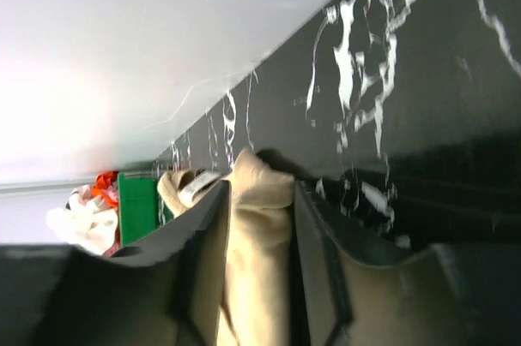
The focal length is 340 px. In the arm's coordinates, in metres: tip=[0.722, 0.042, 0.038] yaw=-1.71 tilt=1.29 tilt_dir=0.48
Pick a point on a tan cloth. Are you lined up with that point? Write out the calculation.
Tan cloth: at (258, 235)
Spot straight below the gripper: (279, 186)
Offset right in the picture ~ -0.005 m
Offset up in the picture ~ -0.022 m
Picture right, in the arm's axes = (cos(yaw), sin(yaw)) = (cos(-1.71), sin(-1.71)) = (-0.139, -0.990)
Picture up, in the arm's axes = (-sin(yaw), cos(yaw)) = (0.990, -0.139)
Move = offset right * picture right + offset up * picture up = -0.005 * (-0.139, -0.990) + (-0.022) * (0.990, -0.139) = (-0.021, 0.008) m
New position = tip + move = (0.722, 0.042) + (-0.021, 0.008) = (0.701, 0.050) m
Length of the move = sqrt((-0.021)**2 + 0.008**2) = 0.022 m
Lined up (within 0.02 m)? 0.022 >= 0.02, so no
